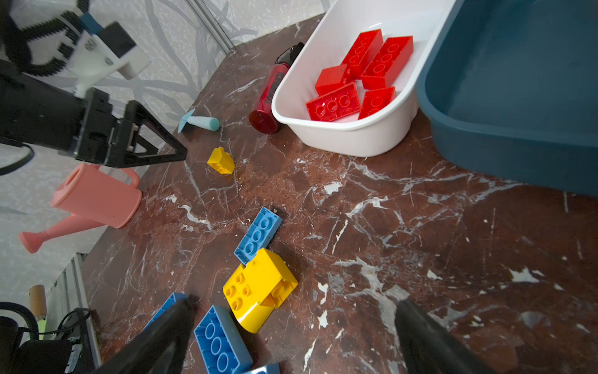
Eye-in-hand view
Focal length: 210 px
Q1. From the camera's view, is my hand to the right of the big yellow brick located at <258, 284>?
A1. Yes.

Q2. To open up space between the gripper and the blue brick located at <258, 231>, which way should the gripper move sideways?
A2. Right.

